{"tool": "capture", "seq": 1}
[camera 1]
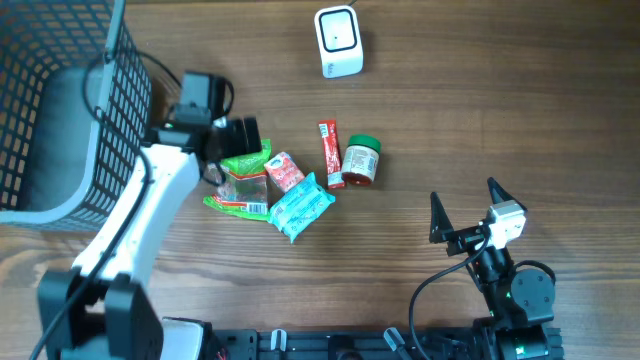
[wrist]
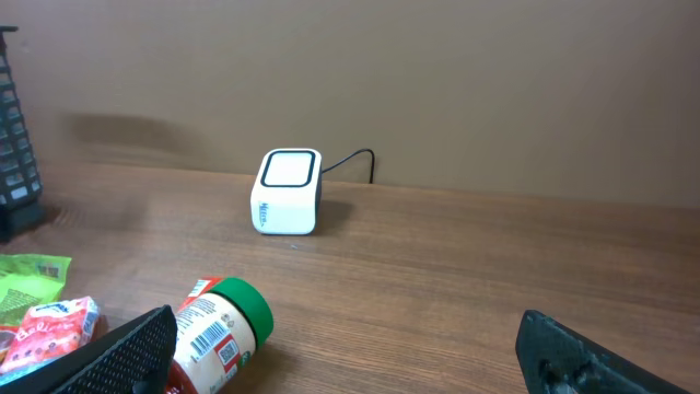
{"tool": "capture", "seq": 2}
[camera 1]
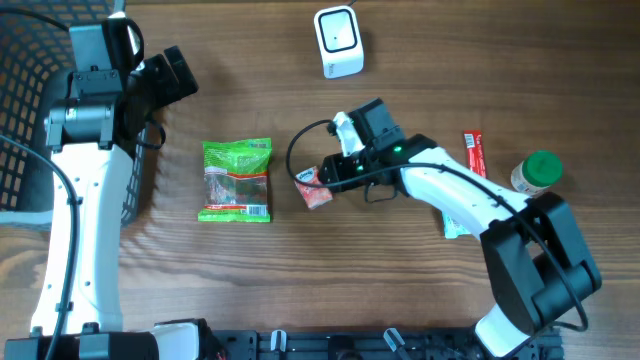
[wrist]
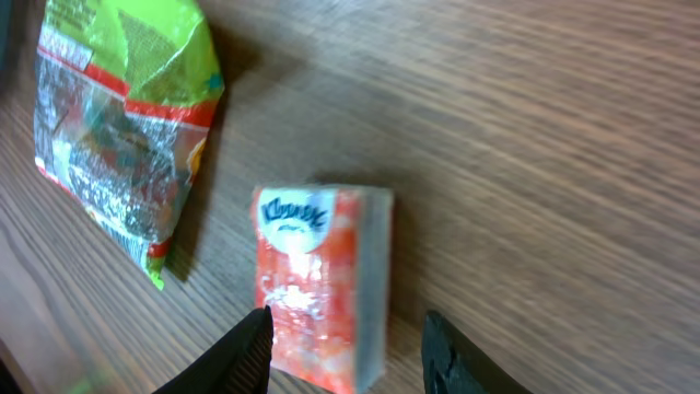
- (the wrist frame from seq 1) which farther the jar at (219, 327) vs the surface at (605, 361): the jar at (219, 327)
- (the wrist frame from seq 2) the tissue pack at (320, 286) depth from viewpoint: 0.121 m
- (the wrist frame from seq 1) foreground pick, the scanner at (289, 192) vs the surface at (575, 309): the surface at (575, 309)
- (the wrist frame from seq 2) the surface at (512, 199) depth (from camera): 0.123 m
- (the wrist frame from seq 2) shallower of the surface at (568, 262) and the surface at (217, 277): the surface at (568, 262)
